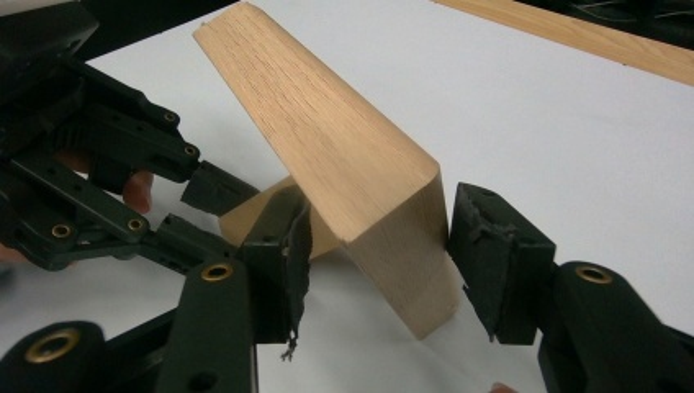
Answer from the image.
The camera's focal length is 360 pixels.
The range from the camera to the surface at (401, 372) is 163 millimetres.
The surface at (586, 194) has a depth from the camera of 216 millimetres.
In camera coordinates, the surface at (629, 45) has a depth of 348 millimetres.
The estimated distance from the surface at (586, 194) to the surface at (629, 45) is 238 millimetres.
